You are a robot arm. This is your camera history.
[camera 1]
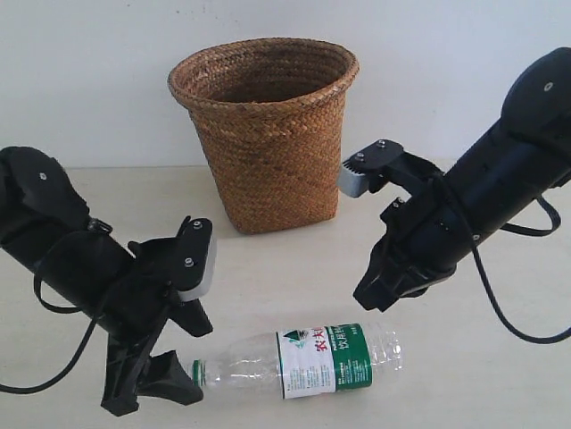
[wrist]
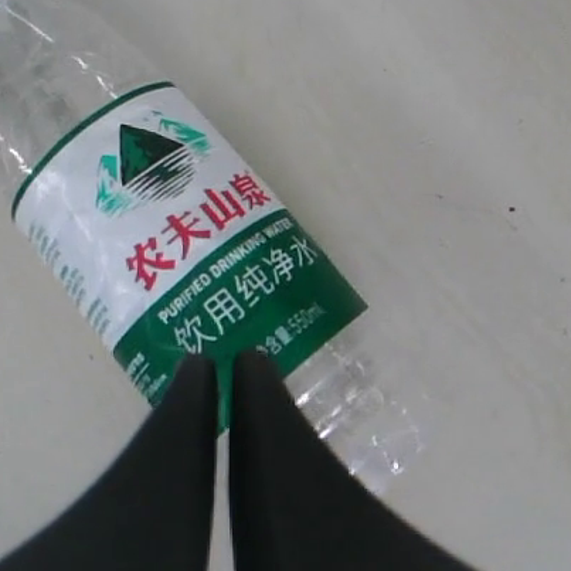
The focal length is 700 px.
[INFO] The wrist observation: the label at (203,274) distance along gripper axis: 7 cm
